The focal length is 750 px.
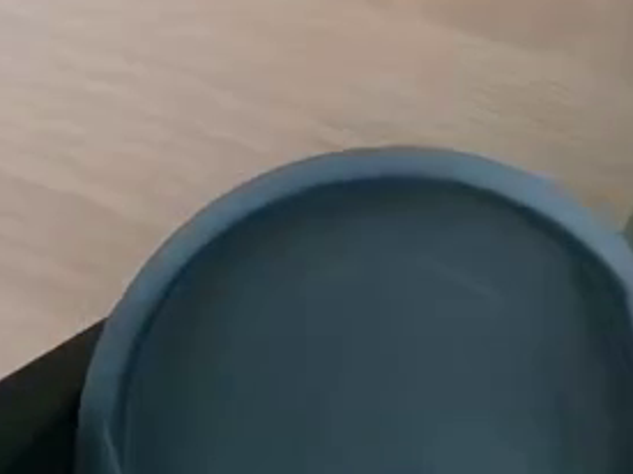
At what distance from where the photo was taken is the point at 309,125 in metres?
0.16

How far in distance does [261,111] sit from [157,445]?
0.09m

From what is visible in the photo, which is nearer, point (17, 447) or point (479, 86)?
point (17, 447)

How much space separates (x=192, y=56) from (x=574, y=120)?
0.282ft

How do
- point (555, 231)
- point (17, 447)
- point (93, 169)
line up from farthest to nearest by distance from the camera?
point (93, 169)
point (555, 231)
point (17, 447)

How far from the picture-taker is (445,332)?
0.09 metres

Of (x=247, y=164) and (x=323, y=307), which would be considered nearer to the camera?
(x=323, y=307)

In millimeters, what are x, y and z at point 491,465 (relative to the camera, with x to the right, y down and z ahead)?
(20, 27, 89)

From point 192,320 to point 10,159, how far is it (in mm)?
94

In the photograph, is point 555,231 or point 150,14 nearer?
point 555,231

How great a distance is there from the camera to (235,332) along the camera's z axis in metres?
0.09

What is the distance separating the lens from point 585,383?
86 millimetres

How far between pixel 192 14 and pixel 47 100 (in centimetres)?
3.7

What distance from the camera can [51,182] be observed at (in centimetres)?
16.2

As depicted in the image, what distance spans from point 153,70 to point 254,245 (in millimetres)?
89

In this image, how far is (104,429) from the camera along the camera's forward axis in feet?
0.26

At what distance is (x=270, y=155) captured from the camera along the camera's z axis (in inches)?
6.43

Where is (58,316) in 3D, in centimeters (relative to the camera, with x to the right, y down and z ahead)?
(-5.6, 1.7, 16.1)

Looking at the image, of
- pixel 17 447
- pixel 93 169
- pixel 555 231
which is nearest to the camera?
pixel 17 447

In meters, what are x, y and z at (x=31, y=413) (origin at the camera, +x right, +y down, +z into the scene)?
(-0.027, 0.017, 0.071)

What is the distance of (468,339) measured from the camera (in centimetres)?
8.8

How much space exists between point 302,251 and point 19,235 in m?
0.10

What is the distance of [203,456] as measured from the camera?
0.09 metres
